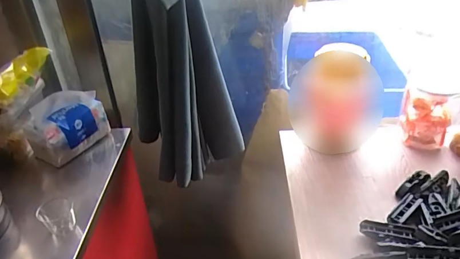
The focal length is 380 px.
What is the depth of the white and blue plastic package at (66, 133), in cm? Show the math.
Endpoints: (31, 147), (100, 101)
Physical span ≈ 17.8 cm
Span in the image = √((100 - 31)² + (147 - 101)²) = 83 px
Distance = focal length × physical span / span in the image = 380 × 17.8 / 83 = 81.5 cm
